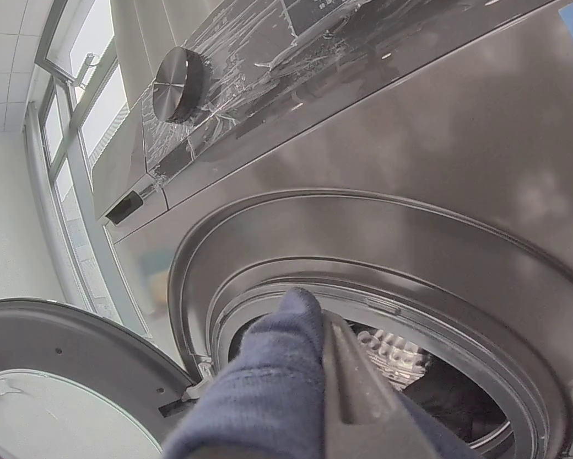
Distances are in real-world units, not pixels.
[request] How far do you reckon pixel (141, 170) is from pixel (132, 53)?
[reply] 117.2 cm
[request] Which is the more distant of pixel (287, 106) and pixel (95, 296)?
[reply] Pixel (95, 296)
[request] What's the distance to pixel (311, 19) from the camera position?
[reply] 12.1 cm
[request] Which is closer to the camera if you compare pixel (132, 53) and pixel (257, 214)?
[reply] Pixel (257, 214)
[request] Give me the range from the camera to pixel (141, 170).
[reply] 25.9 cm
